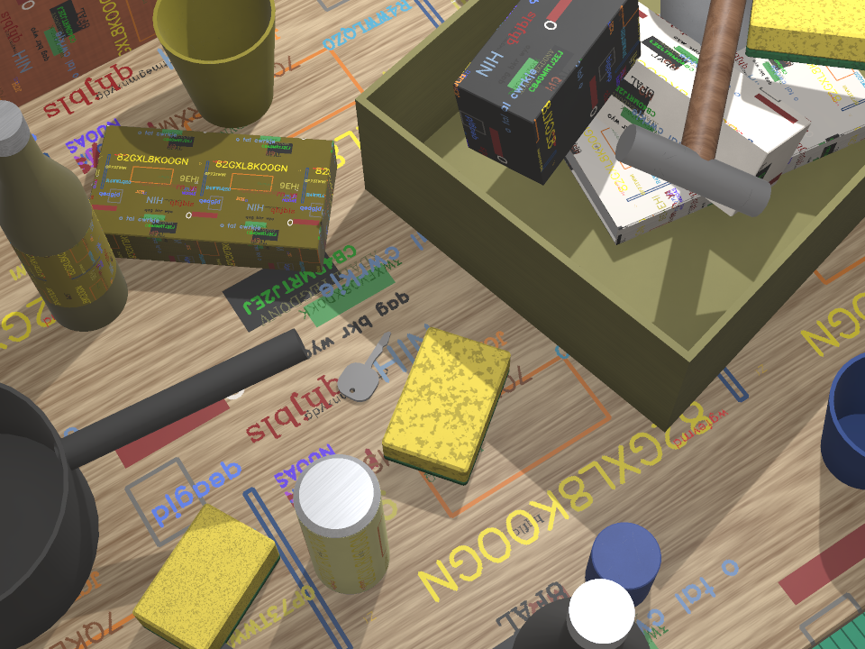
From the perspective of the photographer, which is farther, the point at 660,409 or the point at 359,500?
the point at 660,409

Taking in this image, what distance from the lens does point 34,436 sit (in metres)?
0.99

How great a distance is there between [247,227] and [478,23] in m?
0.23

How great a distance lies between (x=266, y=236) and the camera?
103.1cm

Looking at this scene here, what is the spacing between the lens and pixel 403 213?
1068mm

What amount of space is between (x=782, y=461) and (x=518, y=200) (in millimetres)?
280

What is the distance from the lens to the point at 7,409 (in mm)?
956

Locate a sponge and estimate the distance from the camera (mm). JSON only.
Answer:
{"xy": [446, 406], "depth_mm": 977}

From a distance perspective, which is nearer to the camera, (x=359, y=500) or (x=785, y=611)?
(x=359, y=500)

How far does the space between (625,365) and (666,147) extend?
0.15m

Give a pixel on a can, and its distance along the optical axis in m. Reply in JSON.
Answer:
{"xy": [342, 523], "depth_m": 0.832}

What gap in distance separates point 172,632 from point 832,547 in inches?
17.64

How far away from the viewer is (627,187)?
1057 mm

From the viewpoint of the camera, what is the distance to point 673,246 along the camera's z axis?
41.76 inches

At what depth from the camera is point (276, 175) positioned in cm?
105.4

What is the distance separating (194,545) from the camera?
0.93 metres

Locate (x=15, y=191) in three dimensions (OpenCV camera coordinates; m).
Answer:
(-0.265, -0.085, 0.889)

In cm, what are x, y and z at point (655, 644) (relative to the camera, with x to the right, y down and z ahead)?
(14.9, 21.3, 93.1)

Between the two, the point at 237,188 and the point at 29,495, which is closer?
the point at 29,495
